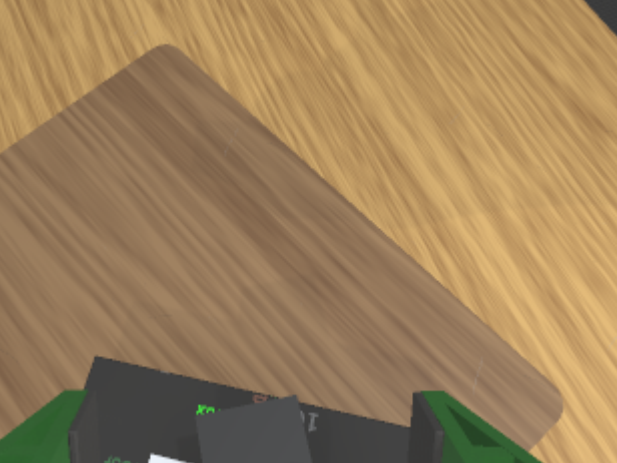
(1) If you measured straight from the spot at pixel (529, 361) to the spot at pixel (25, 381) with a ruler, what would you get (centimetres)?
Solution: 27.8 centimetres
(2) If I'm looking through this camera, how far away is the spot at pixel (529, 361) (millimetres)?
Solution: 355 millimetres
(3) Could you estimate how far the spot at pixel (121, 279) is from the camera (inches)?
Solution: 14.7 inches
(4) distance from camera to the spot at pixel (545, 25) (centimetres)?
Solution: 46.5 centimetres
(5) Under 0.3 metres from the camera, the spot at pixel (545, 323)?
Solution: no
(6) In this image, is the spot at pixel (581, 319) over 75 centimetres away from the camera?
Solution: no
